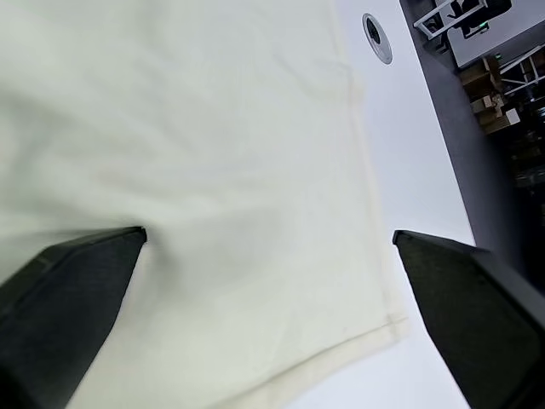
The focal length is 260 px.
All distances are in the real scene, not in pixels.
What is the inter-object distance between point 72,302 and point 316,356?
0.120m

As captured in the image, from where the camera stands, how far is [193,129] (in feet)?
0.396

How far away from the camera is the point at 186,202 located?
11.0cm

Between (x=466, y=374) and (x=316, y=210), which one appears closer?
(x=466, y=374)

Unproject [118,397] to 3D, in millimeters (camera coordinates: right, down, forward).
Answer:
(-50, 58, 84)

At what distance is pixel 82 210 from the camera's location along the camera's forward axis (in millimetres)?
89

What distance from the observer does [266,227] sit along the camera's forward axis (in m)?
0.138

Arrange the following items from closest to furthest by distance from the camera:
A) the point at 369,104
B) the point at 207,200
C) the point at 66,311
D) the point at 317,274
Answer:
the point at 66,311 → the point at 207,200 → the point at 317,274 → the point at 369,104

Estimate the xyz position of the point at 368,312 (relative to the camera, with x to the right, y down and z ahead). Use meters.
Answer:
(0.067, 0.065, 0.180)

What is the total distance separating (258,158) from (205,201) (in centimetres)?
4.4

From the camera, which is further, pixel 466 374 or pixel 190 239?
pixel 190 239

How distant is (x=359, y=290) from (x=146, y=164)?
0.501 feet

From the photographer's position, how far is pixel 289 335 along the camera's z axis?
0.133 meters

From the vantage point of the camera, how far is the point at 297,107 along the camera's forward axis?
0.180m

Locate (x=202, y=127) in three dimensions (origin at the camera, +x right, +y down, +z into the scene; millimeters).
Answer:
(-33, -44, 124)

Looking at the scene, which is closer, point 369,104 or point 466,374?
point 466,374

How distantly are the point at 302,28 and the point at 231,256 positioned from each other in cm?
19.3

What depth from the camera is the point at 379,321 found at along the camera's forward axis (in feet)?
0.608

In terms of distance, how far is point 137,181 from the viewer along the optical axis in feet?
0.327

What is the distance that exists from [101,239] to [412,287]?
0.099 metres

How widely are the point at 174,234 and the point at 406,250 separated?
8.8cm

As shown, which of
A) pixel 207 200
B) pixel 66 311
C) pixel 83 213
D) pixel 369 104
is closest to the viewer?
pixel 66 311

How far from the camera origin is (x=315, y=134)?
0.187 metres
